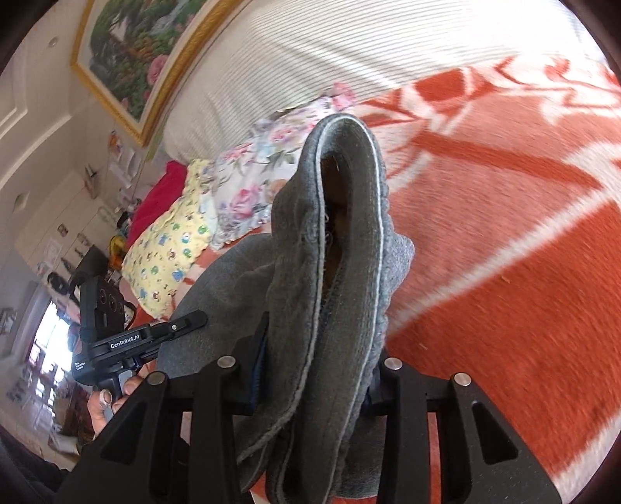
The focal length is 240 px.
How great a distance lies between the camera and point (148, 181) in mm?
1465

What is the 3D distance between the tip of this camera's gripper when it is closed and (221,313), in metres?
0.087

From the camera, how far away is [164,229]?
660mm

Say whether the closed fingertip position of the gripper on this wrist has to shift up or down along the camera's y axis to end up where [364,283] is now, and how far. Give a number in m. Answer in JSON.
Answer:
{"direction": "up", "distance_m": 0.026}

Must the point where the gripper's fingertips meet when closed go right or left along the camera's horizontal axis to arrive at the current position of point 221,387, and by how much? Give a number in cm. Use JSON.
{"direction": "left", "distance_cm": 2.9}

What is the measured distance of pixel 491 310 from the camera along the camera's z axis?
152 millimetres

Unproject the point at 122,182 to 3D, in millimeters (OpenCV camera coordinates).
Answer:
(-1672, -652, 1580)

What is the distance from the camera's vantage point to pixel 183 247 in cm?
62.3

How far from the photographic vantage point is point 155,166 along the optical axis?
1.309m

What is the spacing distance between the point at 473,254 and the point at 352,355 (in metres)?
0.194

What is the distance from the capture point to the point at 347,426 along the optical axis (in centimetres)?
6.3

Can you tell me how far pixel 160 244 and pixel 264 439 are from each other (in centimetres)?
71.4

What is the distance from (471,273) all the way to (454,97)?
448 millimetres

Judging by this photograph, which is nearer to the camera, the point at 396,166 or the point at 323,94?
the point at 396,166

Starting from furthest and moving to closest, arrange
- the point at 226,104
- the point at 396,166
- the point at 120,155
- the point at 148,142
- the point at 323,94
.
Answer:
the point at 120,155
the point at 148,142
the point at 226,104
the point at 323,94
the point at 396,166

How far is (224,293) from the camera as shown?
185 mm

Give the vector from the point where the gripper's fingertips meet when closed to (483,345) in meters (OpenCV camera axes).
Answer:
(0.136, 0.035, 0.011)

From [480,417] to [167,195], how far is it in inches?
40.70

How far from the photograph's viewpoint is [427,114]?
0.418m

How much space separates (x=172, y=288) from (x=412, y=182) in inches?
26.34

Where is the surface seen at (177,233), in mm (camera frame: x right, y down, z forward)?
(-387, -62, 630)

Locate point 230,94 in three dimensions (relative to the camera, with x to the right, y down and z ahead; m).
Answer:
(-0.225, -0.462, 0.545)

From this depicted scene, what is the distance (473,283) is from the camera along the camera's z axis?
0.586ft

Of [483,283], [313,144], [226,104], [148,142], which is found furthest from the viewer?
[148,142]

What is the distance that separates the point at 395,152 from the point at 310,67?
0.309 meters

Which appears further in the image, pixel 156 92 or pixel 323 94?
pixel 156 92

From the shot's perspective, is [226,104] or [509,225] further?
[226,104]
